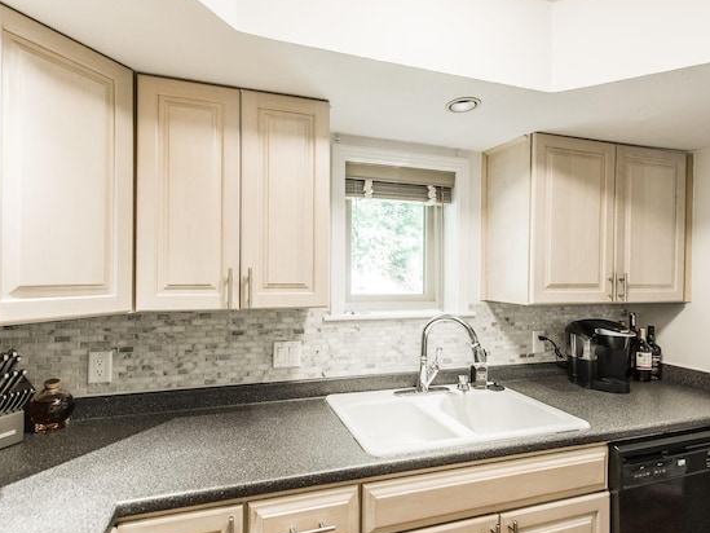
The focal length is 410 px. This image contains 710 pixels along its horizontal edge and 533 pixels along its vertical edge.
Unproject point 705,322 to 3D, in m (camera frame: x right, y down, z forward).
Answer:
(1.71, 0.27, 1.98)

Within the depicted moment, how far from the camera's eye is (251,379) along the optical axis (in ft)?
5.51

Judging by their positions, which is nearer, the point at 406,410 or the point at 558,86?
the point at 558,86

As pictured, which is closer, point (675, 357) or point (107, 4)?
point (107, 4)

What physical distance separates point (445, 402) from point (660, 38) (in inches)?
59.3

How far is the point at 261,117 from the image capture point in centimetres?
140

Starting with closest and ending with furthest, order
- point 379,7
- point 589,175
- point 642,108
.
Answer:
point 379,7 < point 642,108 < point 589,175

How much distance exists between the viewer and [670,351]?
84.3 inches

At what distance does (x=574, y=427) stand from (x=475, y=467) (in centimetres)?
41

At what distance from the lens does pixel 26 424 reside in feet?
4.33

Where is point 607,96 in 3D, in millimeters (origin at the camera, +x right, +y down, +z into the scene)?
(881, -594, 1424)

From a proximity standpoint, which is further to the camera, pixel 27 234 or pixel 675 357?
pixel 675 357

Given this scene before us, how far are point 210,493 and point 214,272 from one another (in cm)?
64

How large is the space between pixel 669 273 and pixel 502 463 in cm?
142

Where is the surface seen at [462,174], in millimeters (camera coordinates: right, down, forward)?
(536, -461, 2043)

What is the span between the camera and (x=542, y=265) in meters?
1.77

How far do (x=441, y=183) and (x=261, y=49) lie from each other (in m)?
1.14

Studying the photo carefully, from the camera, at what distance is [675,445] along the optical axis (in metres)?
1.44

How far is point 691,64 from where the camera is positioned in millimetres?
1222

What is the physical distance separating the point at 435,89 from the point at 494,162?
77 centimetres

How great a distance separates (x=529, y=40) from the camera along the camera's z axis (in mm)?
1350

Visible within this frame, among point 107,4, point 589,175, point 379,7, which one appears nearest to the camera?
point 107,4

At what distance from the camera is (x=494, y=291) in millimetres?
1989
